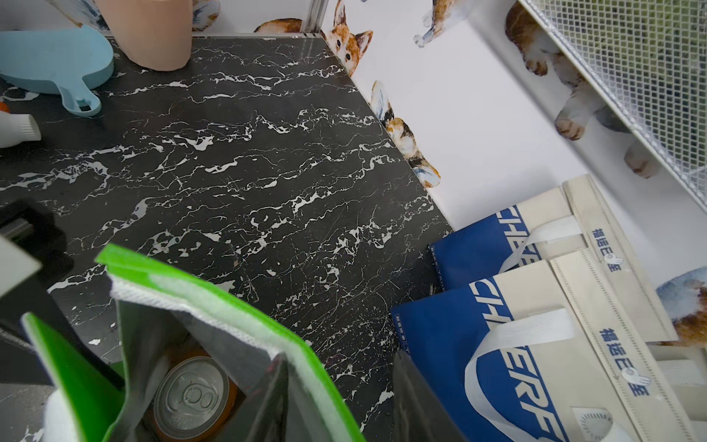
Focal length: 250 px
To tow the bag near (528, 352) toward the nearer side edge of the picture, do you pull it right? Yes.
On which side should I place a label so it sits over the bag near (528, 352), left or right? Right.
